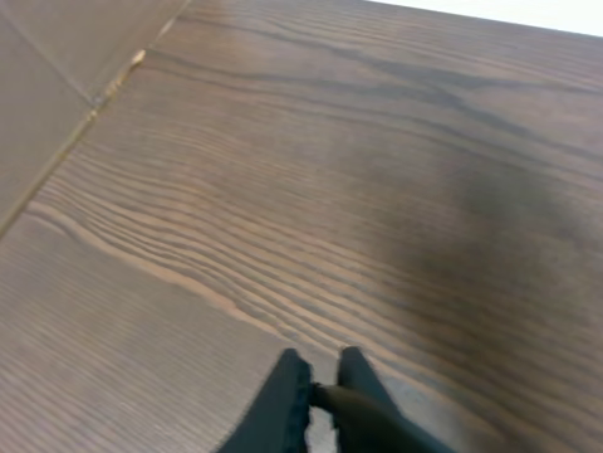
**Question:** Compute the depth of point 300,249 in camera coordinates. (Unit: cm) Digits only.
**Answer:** 32.3

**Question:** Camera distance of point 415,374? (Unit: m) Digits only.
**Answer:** 0.267

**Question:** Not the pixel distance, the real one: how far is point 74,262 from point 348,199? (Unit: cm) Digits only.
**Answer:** 24.4

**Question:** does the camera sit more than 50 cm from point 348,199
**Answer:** No.

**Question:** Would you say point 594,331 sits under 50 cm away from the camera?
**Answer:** Yes.

